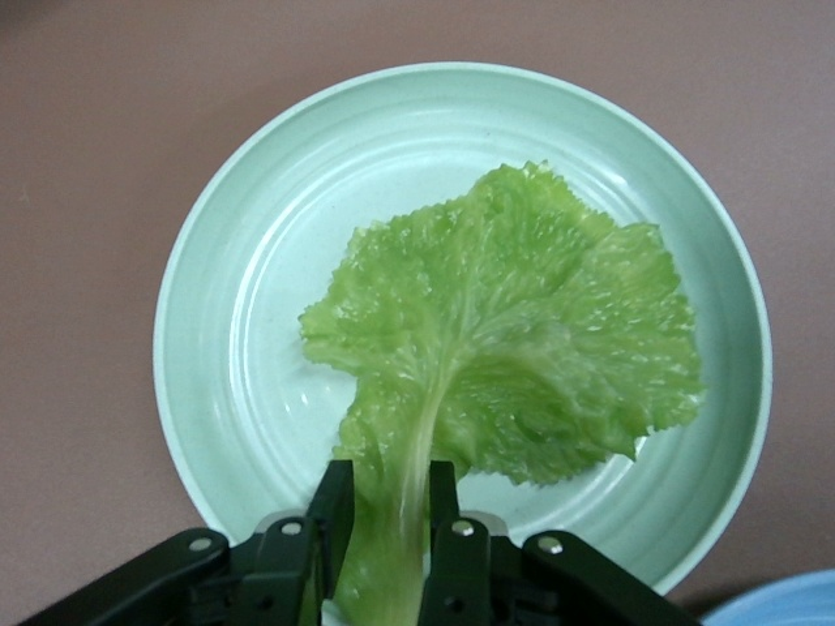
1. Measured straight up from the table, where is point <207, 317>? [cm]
2.0 cm
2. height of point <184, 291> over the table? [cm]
2.6 cm
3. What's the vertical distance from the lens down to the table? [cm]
18.2 cm
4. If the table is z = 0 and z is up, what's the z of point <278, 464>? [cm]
1.6 cm
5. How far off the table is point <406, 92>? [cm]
2.0 cm
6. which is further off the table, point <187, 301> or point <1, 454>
point <187, 301>
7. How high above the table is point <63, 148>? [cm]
0.0 cm
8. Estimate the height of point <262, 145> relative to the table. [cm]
2.7 cm
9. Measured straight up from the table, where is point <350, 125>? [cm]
1.7 cm
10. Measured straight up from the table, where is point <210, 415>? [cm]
2.0 cm
